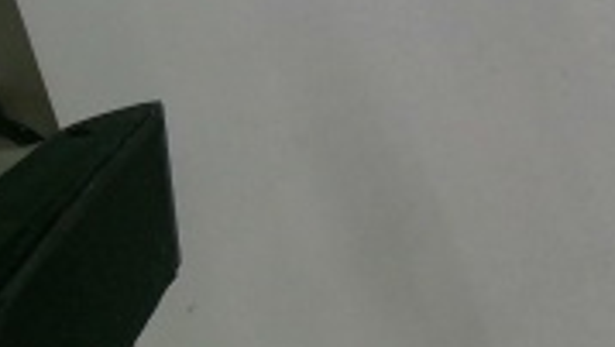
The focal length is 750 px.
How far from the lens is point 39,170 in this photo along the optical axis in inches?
3.32

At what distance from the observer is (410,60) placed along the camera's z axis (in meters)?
0.26

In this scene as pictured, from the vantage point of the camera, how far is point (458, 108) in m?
0.25

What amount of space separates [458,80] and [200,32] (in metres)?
0.09

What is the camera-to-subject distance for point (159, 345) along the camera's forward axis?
253 mm

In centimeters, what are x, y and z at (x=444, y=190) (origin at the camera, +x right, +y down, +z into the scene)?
(4.7, 0.6, 25.0)

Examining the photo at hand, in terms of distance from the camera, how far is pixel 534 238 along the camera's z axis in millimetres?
245

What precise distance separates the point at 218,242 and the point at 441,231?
73 millimetres

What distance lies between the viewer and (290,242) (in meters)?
0.25

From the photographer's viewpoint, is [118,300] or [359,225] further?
[359,225]

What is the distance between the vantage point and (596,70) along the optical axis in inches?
9.85

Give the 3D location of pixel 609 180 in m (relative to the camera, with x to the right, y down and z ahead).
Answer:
(0.103, 0.003, 0.245)

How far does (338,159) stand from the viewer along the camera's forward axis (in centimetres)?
25.5

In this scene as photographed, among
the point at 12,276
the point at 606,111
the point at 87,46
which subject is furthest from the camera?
the point at 87,46

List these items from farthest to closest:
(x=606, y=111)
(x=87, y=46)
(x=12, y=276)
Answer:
(x=87, y=46) > (x=606, y=111) > (x=12, y=276)

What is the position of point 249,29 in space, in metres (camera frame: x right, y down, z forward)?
(-0.020, -0.051, 0.264)

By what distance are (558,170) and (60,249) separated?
0.20 m

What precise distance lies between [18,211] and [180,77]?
0.631 feet

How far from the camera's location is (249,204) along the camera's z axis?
256mm

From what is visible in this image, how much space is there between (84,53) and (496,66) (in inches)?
5.60

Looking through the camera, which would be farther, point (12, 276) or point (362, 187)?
point (362, 187)

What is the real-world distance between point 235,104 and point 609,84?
0.13m
